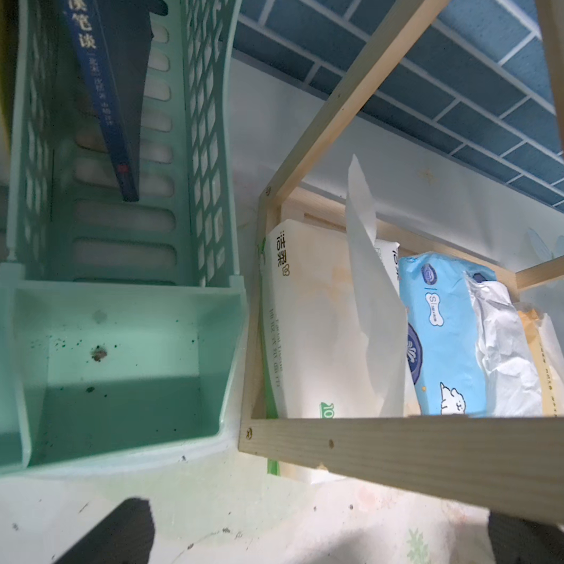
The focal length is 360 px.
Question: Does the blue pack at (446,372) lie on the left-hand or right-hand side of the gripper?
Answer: Right.

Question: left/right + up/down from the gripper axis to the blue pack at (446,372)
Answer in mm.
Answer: The gripper should go 83 millimeters to the right and 59 millimeters down.

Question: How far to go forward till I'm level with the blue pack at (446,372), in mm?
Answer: Something like 126 millimeters.

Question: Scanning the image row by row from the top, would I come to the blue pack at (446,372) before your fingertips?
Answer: Yes.

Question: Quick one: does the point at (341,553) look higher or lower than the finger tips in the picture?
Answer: In the picture, the point at (341,553) appears lower than the finger tips.

